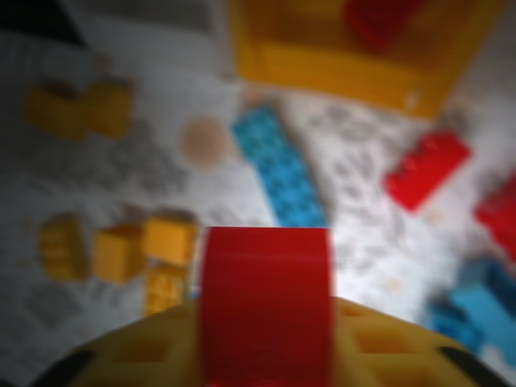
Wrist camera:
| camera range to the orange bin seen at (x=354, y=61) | 16.8 cm |
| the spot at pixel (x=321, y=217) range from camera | 21.0 cm |
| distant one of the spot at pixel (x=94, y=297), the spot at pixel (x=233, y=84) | the spot at pixel (x=94, y=297) |
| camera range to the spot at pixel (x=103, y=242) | 25.0 cm |
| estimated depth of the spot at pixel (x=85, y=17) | 20.8 cm |
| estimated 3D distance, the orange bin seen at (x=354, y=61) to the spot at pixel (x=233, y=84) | 9.9 cm |
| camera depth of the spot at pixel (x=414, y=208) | 18.1 cm |
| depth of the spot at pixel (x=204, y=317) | 7.5 cm |
